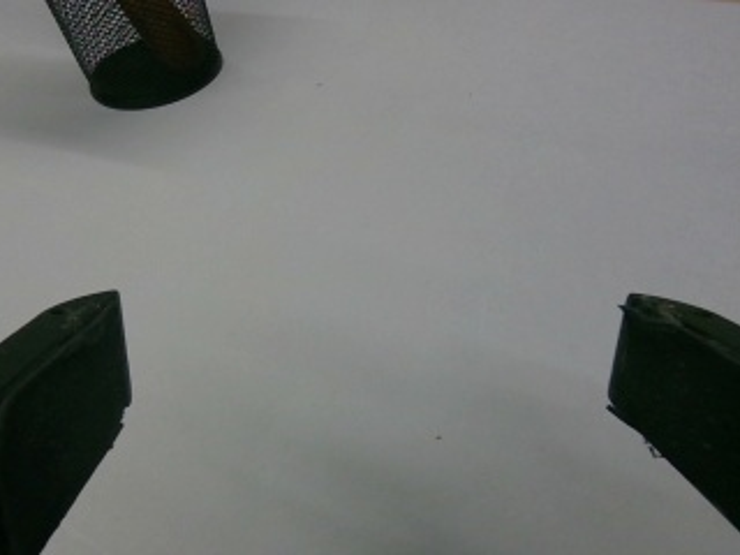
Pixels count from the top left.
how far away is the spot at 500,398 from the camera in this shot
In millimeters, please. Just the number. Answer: 155
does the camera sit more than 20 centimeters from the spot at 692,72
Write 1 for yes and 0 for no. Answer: 1
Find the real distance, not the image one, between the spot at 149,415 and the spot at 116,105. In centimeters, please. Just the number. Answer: 20.4
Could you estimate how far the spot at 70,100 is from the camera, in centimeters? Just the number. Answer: 28.8
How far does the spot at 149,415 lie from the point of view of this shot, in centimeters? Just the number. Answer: 15.4
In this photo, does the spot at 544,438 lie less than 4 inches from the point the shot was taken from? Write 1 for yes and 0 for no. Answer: 0
